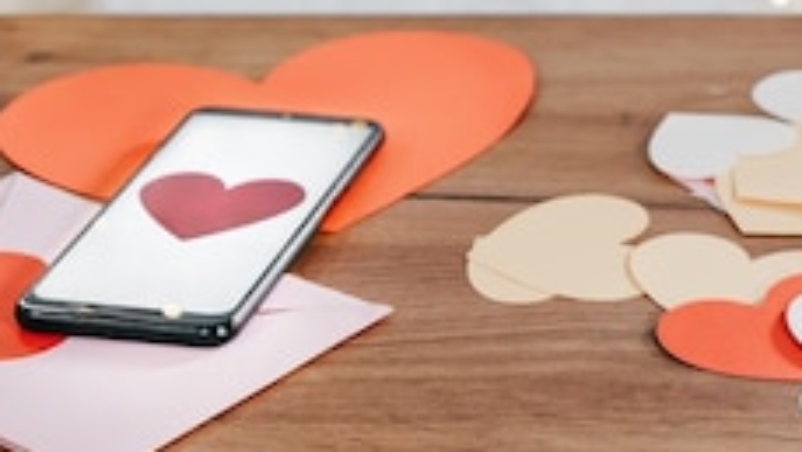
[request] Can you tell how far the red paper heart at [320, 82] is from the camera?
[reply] 135 cm
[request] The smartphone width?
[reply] 7 cm
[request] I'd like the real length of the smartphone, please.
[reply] 14 cm
